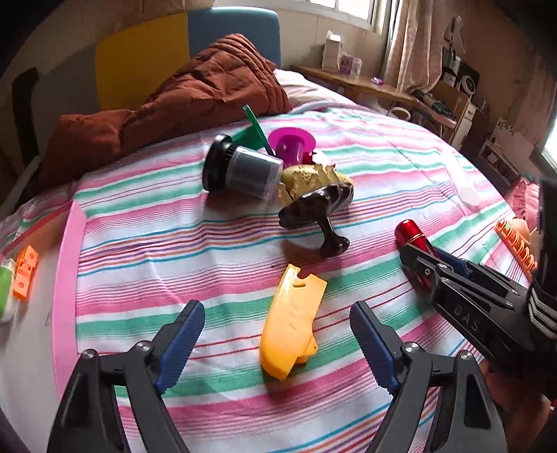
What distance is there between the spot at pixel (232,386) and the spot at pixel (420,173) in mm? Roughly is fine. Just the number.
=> 371
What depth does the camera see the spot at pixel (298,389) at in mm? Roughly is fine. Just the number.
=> 106
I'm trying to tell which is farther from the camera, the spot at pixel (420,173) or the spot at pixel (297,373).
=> spot at pixel (420,173)
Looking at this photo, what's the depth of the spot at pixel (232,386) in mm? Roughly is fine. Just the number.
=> 104
